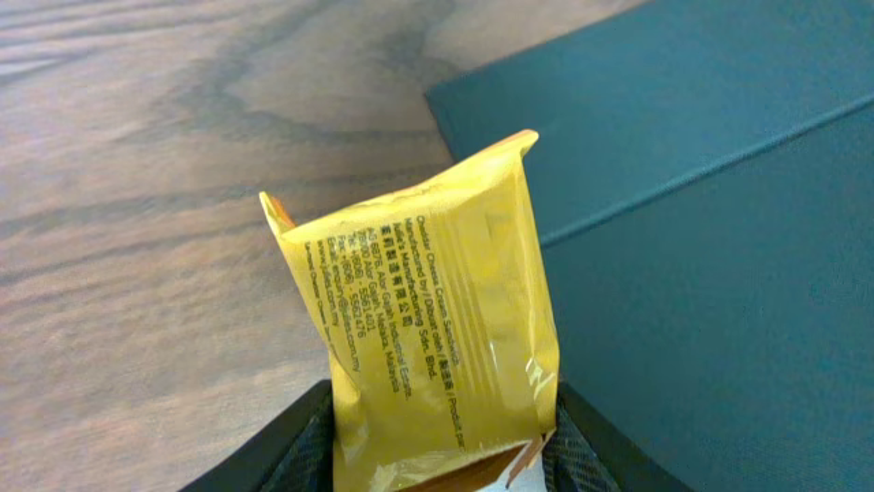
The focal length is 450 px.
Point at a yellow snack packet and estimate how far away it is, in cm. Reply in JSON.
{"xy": [430, 328], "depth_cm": 8.0}
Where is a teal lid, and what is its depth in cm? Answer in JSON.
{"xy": [710, 205], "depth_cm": 18.0}
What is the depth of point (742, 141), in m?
0.185
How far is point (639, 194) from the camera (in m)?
0.180
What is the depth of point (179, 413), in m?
0.165
